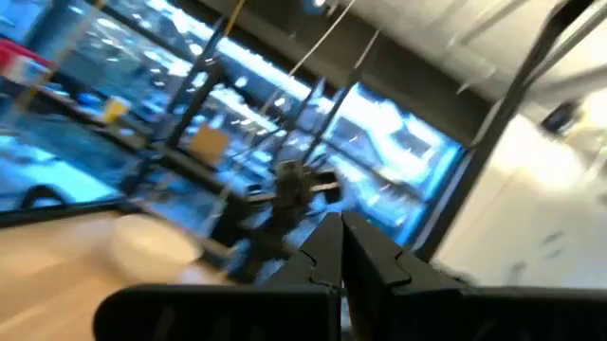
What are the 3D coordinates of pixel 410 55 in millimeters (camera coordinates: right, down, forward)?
(1066, -1210, 3129)

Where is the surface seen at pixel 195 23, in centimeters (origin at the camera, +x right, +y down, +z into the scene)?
(-113.1, -154.3, 312.7)

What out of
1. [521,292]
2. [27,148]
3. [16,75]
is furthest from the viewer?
[27,148]

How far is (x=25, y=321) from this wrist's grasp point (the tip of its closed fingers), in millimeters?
416

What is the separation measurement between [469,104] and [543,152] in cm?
85.4

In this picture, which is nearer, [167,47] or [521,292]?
[521,292]

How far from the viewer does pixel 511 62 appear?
8.388 ft

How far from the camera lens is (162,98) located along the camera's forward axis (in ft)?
10.318

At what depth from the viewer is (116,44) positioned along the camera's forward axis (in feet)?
10.129

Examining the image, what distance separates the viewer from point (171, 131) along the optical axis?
1.158 metres

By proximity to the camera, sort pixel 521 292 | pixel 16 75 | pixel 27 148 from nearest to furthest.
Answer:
pixel 521 292 → pixel 16 75 → pixel 27 148

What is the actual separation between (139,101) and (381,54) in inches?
99.46

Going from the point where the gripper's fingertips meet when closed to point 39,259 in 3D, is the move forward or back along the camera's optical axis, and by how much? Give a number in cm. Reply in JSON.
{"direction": "forward", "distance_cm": 32.7}

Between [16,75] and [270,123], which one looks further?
[270,123]

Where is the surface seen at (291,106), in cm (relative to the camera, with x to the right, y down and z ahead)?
(-14.9, -69.0, 316.9)

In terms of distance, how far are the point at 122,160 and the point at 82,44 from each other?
4.197 feet

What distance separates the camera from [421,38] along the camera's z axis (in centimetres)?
288.4

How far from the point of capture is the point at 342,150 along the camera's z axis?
10.668ft

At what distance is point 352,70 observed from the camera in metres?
3.125

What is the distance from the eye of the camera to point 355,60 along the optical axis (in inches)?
123.08

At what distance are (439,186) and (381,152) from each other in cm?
72.0

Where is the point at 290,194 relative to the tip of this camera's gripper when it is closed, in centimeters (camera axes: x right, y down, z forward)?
(-3.9, 2.0, 46.1)

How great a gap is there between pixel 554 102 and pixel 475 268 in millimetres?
1723

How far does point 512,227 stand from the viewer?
120.52 inches

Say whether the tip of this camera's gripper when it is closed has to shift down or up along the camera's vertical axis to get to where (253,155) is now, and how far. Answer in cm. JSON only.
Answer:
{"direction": "up", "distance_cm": 19.1}

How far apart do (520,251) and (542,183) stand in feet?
2.361
